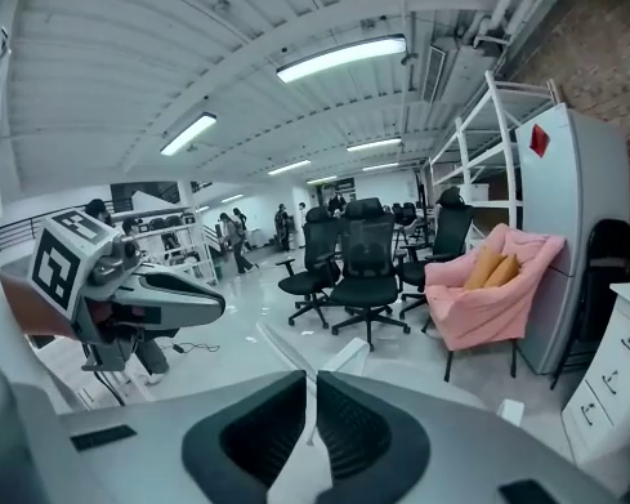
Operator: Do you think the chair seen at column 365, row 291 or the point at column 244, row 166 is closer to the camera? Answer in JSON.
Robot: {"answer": "chair seen at column 365, row 291"}
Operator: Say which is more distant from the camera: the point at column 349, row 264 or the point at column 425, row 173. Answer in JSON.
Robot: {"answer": "point at column 425, row 173"}
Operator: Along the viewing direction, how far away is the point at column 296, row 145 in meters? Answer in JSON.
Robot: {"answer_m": 4.58}
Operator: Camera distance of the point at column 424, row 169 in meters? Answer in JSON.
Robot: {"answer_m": 4.92}
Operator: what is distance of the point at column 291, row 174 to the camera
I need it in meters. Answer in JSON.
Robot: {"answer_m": 5.09}
